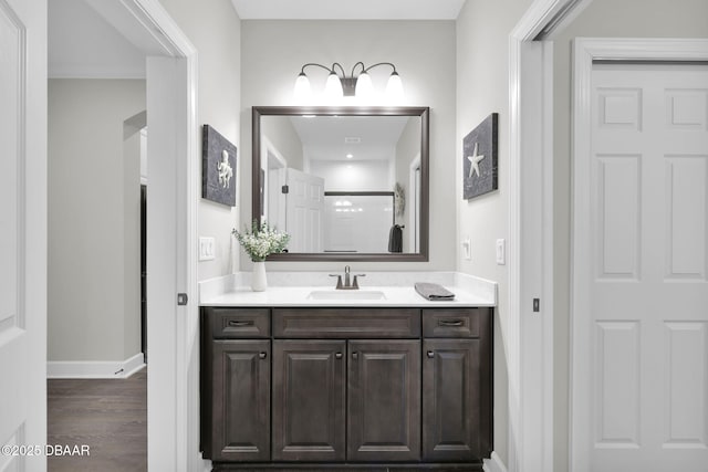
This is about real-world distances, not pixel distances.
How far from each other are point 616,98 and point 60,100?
3.91 meters

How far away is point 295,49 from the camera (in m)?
2.72

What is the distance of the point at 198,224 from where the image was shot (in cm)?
200

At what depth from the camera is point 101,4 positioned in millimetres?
1366

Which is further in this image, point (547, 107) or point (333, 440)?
point (333, 440)

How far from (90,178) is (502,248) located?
323cm

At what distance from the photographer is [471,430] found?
2.04m

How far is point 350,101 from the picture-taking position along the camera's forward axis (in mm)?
2725

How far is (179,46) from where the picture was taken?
1783 millimetres

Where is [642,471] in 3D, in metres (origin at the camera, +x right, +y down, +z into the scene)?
(1.34, 1.09, 1.92)

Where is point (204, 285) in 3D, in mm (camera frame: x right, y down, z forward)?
(-747, 248, 2062)

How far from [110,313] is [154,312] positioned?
191 centimetres

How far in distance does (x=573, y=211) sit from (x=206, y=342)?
183 cm

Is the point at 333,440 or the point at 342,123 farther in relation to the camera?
the point at 342,123

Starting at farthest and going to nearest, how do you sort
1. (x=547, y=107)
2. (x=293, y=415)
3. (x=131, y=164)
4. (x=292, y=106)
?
(x=131, y=164) > (x=292, y=106) > (x=293, y=415) > (x=547, y=107)

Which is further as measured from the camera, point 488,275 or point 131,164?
point 131,164

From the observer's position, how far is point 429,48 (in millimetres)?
2721

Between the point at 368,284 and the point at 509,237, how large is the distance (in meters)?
1.12

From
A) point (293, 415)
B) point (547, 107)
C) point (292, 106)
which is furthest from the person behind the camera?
point (292, 106)

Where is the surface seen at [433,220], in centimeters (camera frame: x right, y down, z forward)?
(52, -10, 273)

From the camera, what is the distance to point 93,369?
337 centimetres

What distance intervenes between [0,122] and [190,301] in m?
1.24

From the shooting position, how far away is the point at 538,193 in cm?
173
